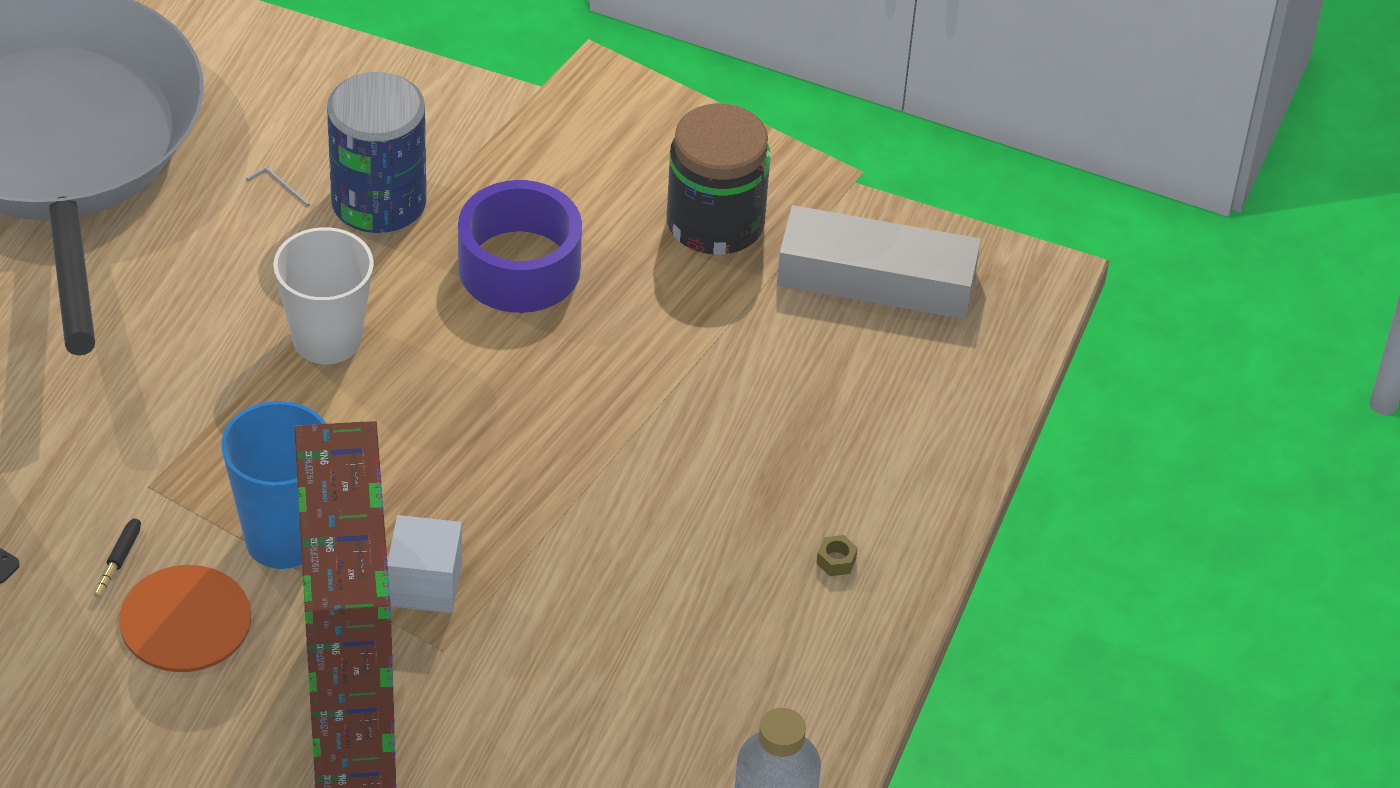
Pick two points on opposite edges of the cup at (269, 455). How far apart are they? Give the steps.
True span ≈ 11.4 cm
Edges: (252, 555), (279, 401)
Apparent span = sqrt((279 - 252)^2 + (555 - 401)^2) = 156 px
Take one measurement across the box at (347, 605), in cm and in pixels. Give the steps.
True span ≈ 5.3 cm
Edges: (305, 608), (390, 603)
Apparent span = sqrt((390 - 305)^2 + (608 - 603)^2) = 85 px
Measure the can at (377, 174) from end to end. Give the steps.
True span ≈ 12.6 cm
Edges: (374, 72), (379, 233)
Apparent span = sqrt((379 - 374)^2 + (233 - 72)^2) = 161 px
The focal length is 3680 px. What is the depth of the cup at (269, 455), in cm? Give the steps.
Distance = focal length * true span / apparent span = 3680 * 11.4 / 156 = 268.9 cm
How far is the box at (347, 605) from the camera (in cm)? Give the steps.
Distance = focal length * true span / apparent span = 3680 * 5.3 / 85 = 229.5 cm
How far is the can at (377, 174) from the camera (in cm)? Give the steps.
Distance = focal length * true span / apparent span = 3680 * 12.6 / 161 = 288.0 cm
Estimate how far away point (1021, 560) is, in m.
3.524
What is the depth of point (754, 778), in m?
2.407
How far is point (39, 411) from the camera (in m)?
2.717
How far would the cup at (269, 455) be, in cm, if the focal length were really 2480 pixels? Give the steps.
Distance = focal length * true span / apparent span = 2480 * 11.4 / 156 = 181.2 cm
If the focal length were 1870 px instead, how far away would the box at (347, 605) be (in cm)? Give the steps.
Distance = focal length * true span / apparent span = 1870 * 5.3 / 85 = 116.6 cm
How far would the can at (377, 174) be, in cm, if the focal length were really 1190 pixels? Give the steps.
Distance = focal length * true span / apparent span = 1190 * 12.6 / 161 = 93.1 cm
